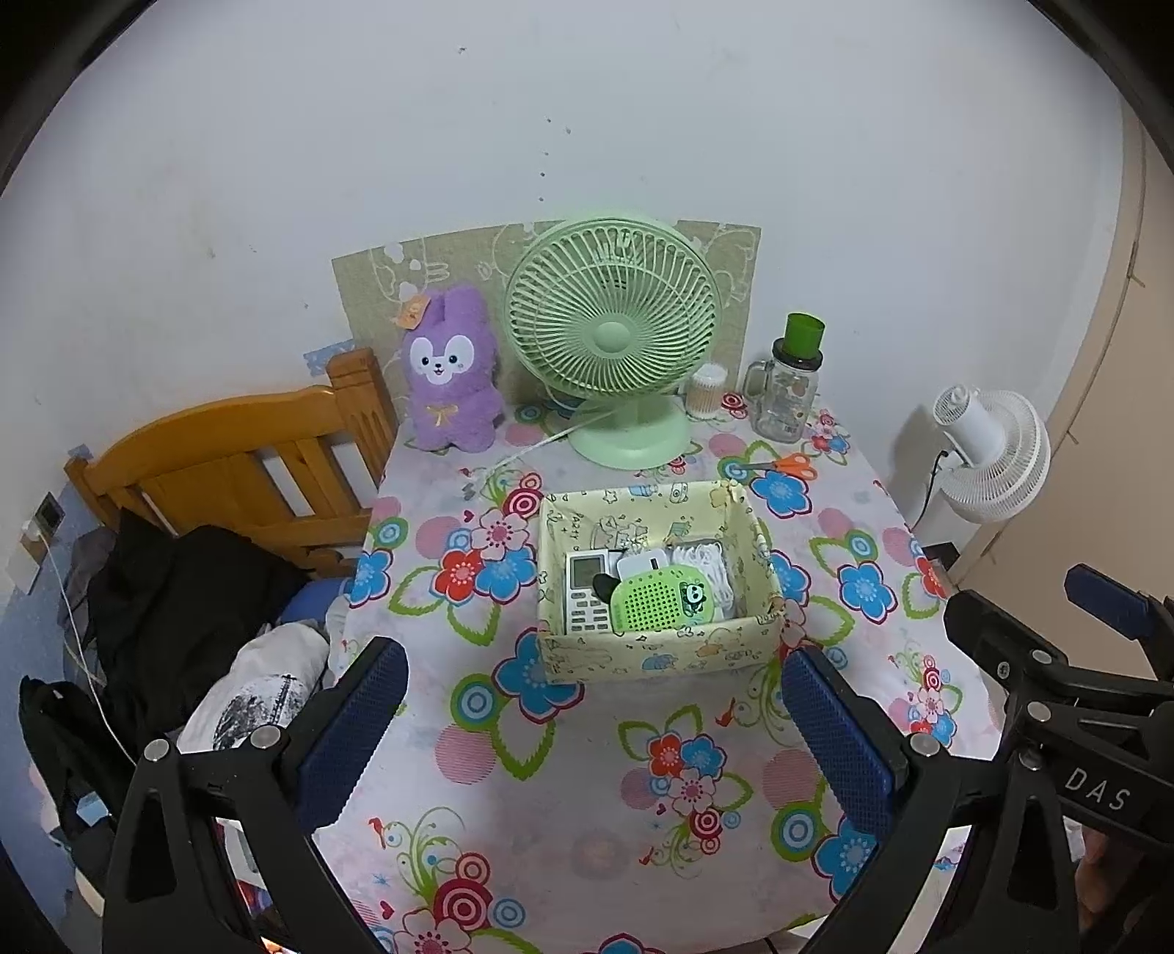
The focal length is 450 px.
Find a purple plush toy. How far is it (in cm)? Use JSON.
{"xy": [454, 402], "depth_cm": 55.9}
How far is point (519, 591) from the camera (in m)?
0.464
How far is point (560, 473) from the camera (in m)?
0.583
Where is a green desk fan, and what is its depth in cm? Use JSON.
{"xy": [613, 310], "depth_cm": 37.8}
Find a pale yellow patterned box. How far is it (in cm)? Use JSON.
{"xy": [617, 518], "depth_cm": 43.7}
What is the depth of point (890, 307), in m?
0.599
